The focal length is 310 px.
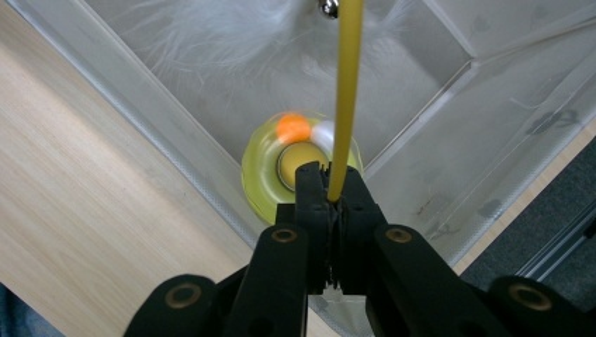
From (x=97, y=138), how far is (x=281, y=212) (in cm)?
31.0

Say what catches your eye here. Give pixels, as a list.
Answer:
- thin yellow stick (345, 90)

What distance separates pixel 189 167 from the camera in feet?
0.443

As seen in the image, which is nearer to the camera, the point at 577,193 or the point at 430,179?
the point at 430,179

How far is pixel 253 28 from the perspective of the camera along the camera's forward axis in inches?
12.61

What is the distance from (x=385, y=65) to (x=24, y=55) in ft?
1.244

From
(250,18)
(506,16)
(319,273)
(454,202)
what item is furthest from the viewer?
(250,18)

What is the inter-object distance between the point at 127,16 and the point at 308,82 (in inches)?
7.83

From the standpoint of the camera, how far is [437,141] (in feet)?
0.871

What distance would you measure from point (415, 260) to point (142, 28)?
35.1 cm

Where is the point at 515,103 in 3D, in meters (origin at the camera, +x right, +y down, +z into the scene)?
(0.151, -0.046, 0.209)

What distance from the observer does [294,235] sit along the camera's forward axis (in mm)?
76

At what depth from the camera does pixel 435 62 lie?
33.3cm

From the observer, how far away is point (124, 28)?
0.312m

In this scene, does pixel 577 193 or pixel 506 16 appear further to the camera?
pixel 577 193

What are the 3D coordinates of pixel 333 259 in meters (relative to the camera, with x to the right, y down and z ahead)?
(0.011, 0.026, 0.089)

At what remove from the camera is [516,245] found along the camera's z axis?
1022mm

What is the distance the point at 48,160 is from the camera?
1.052 feet
